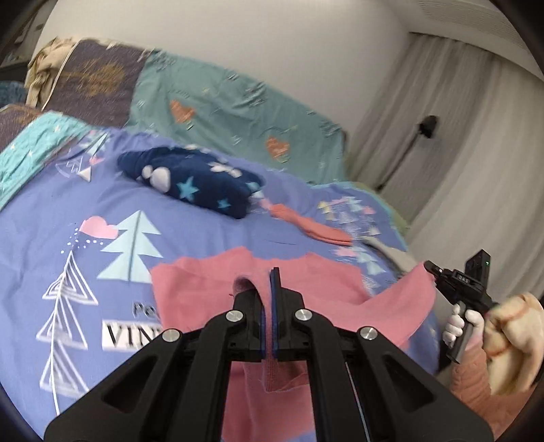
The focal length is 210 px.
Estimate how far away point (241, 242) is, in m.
0.405
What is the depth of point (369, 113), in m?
1.541
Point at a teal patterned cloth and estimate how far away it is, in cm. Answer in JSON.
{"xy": [191, 102], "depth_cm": 88.4}
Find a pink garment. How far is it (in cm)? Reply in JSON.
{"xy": [325, 234], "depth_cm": 59.9}
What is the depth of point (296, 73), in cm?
114.7
